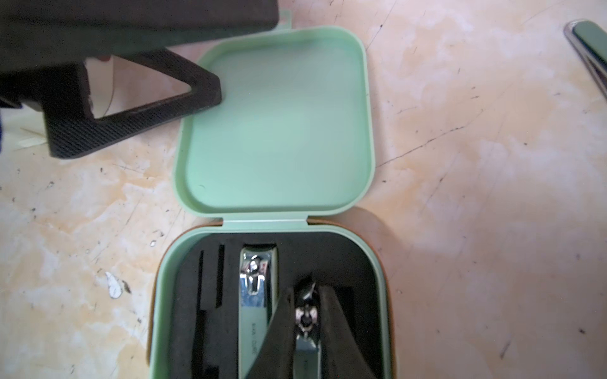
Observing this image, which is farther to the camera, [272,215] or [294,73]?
[294,73]

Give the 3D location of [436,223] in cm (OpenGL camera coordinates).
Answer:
(6.9, -1.8, -11.0)

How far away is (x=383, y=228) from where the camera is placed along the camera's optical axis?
4.46 inches

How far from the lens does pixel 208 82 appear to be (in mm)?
130

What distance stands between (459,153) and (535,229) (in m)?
0.05

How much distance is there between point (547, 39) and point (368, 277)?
0.16 meters

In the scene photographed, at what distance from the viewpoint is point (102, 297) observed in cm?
12.7

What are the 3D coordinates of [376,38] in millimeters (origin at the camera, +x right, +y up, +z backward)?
(46, 88, -135)

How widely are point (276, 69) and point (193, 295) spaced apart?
13.2 centimetres

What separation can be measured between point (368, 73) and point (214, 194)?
115 mm

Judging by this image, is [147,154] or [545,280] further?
[147,154]

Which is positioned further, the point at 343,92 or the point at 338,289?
the point at 343,92

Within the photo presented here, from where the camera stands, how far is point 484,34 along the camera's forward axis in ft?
0.41

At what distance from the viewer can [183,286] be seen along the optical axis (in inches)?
4.35

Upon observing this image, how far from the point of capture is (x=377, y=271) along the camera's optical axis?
99 millimetres

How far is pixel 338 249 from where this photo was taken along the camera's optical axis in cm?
10.2

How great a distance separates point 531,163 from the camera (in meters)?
0.11

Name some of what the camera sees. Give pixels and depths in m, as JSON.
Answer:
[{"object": "larger clipper", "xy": [257, 289], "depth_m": 0.102}, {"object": "small clipper", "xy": [306, 318], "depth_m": 0.094}, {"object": "mint green case", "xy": [275, 131], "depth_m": 0.129}, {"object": "black insert", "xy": [210, 314], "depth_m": 0.108}]
